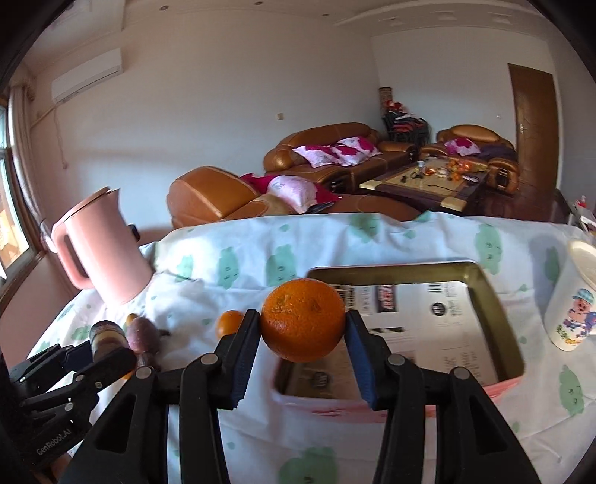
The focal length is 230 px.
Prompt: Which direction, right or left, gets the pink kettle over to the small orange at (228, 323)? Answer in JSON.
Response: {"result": "right"}

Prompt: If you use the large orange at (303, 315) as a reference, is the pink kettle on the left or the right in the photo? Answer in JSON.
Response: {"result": "left"}

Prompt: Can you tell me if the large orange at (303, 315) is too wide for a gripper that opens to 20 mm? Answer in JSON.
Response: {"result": true}

